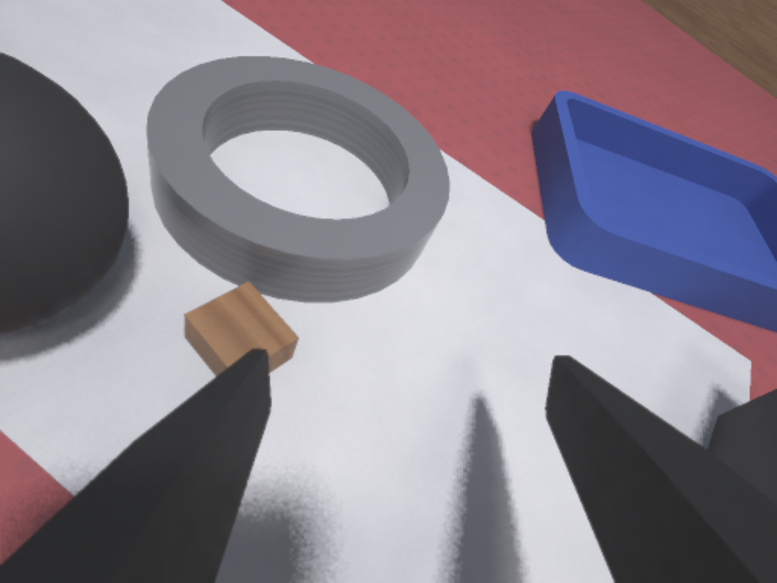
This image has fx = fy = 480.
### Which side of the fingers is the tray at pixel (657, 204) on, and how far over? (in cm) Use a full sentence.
I need to move sideways to line up with the tray at pixel (657, 204), and the move is 14.9 centimeters to the right.

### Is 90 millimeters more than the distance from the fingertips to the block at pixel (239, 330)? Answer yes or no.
Yes

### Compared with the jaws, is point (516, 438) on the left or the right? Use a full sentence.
From the hand's current position, point (516, 438) is to the right.

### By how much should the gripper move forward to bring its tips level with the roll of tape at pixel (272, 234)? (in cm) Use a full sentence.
Measured along the approach axis, the fingertips are short of the roll of tape at pixel (272, 234) by 3.2 centimeters.

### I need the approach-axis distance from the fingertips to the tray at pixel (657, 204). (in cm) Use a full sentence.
Projected onto the approach axis, the distance from the fingertips to the tray at pixel (657, 204) comes to 16.6 centimeters.

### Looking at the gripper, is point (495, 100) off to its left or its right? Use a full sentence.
In the photo, point (495, 100) is found to the right of the gripper.

